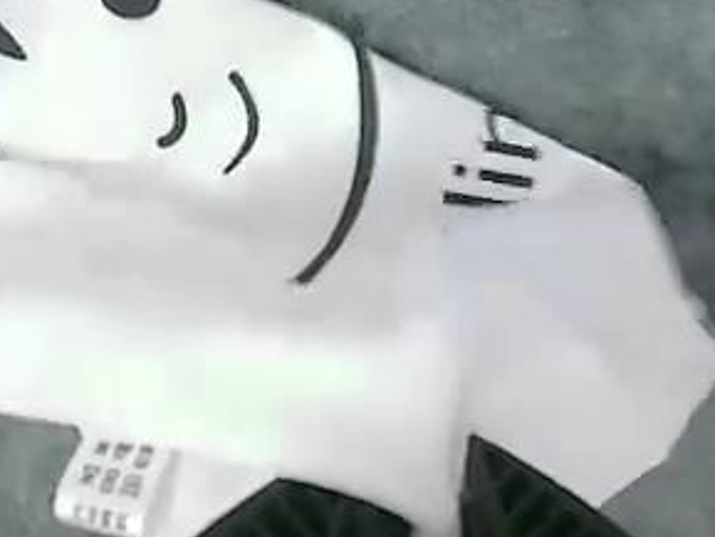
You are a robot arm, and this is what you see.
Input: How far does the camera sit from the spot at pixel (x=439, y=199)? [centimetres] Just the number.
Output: 23.3
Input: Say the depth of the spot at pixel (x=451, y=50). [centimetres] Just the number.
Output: 23.8
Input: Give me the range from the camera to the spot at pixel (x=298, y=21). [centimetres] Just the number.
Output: 22.8
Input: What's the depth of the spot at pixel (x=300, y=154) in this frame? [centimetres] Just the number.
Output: 22.3
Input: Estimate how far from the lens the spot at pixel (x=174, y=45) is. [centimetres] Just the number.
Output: 21.9
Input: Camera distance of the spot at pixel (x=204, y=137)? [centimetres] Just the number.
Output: 21.7
